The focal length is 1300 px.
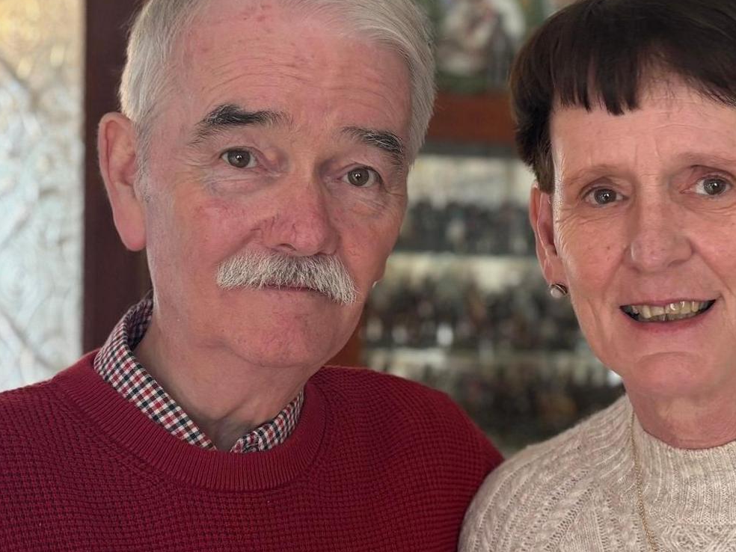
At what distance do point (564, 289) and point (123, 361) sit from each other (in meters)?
0.52

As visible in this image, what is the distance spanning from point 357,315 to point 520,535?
335 millimetres

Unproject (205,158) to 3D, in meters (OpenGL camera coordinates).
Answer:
(-0.18, 0.13, -1.46)

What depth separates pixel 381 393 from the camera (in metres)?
1.73

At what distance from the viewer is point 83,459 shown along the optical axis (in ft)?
4.61

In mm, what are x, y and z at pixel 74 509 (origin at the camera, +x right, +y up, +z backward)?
(-300, -240, -1365)

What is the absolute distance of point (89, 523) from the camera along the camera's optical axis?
1361mm

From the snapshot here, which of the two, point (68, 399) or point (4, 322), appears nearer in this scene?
point (68, 399)

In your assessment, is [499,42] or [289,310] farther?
[499,42]

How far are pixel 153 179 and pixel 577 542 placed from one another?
65 centimetres

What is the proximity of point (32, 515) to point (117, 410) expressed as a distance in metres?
0.15

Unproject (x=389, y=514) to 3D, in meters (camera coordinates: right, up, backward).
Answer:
(0.03, -0.29, -1.57)

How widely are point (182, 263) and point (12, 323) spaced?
199cm

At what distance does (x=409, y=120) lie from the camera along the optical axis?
1557mm

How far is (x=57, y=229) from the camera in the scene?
338 cm

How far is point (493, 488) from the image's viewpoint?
1654 mm

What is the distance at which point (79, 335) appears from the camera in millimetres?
3393

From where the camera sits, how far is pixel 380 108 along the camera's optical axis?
1491mm

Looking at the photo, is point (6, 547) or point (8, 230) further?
point (8, 230)

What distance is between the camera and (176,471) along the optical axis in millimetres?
1418

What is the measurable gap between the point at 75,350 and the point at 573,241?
2244mm
